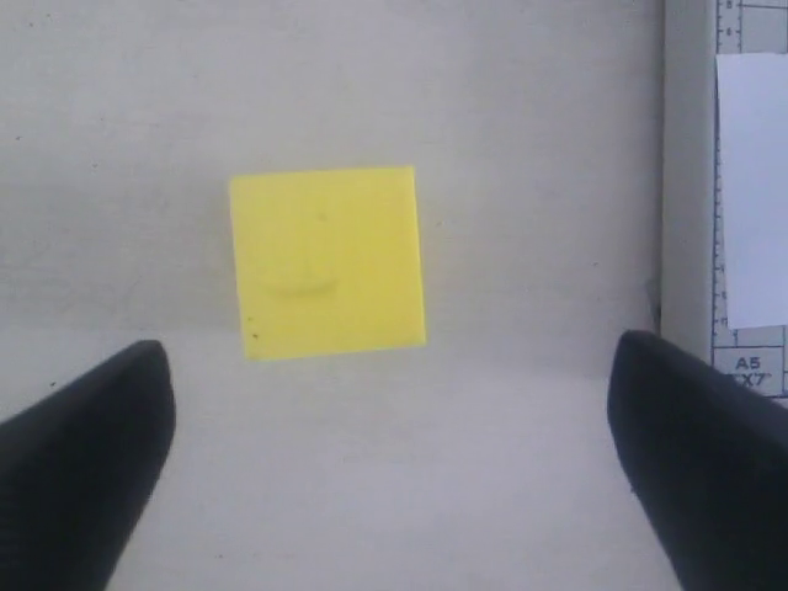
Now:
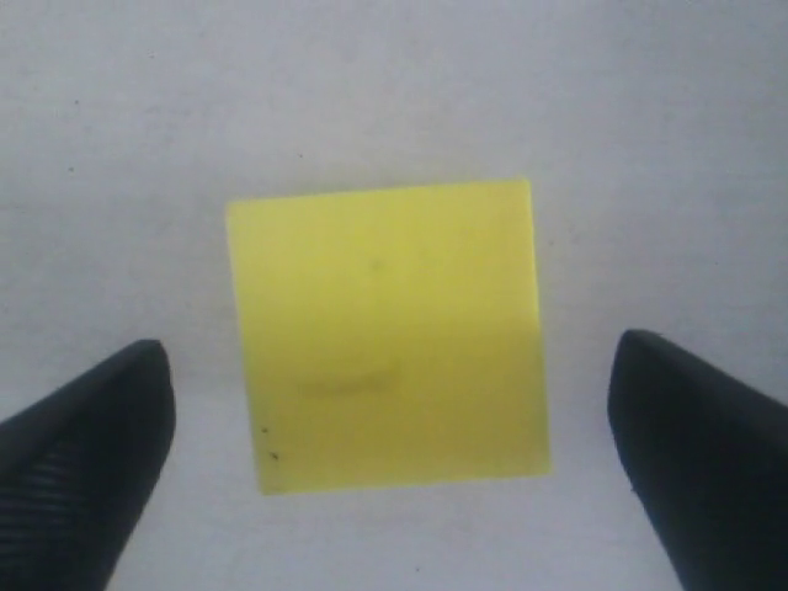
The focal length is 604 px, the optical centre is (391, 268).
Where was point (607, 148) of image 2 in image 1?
[472, 163]
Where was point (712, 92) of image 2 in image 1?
[538, 129]
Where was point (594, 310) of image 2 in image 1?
[464, 272]
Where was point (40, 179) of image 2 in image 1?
[69, 174]
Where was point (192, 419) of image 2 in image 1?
[181, 349]
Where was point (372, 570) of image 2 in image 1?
[311, 457]
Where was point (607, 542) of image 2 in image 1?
[474, 430]
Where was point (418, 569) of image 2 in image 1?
[344, 454]
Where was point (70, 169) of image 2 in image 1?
[93, 167]
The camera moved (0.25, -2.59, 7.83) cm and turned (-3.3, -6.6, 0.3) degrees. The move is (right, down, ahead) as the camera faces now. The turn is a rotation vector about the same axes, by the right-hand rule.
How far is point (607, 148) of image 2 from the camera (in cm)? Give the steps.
Same point in image 1: (472, 163)
Lens distortion: small
Corrected for the turn = (472, 163) rotated by (3.3, 6.6, -0.3) degrees = (545, 123)
Parallax in x = 545 - 607 = -62 px
Pixels from centre = 545 - 391 = 154 px
Depth = (focal length * move right - pixels from centre * move ahead) / parallax = (604 * 0.25 - 154 * 7.83) / (-62) = (151 - 1205.82) / (-62) = -1054.82 / (-62) = 17.0 cm
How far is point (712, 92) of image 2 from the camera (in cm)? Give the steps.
Same point in image 1: (538, 129)
Lens distortion: small
Corrected for the turn = (538, 129) rotated by (3.3, 6.6, -0.3) degrees = (616, 85)
Parallax in x = 616 - 712 = -96 px
Pixels from centre = 616 - 391 = 225 px
Depth = (focal length * move right - pixels from centre * move ahead) / parallax = (604 * 0.25 - 225 * 7.83) / (-96) = (151 - 1761.75) / (-96) = -1610.75 / (-96) = 16.8 cm
